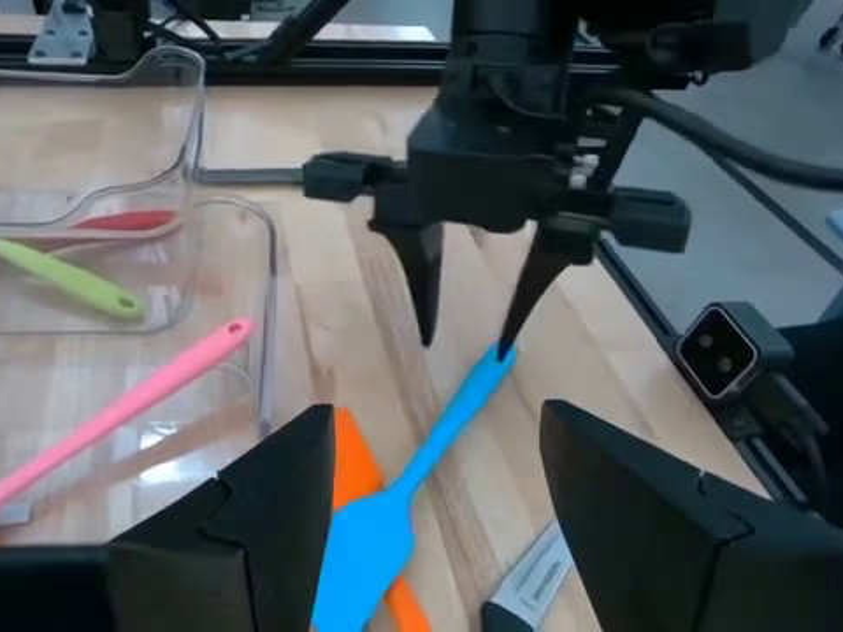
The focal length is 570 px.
Prompt: What lateral offset separates the orange spatula from the gripper's fingertips?
Response: left 21 mm

Prompt: Which way to the steel-bladed knife from the tool tip, left or right?
Response: right

Prompt: What's the forward offset of the orange spatula from the fingertips along the tool axis?
Response: roughly 150 mm

Prompt: Given the wrist camera frame, should the end effector be moved up or down to point directly at the orange spatula?
Response: down

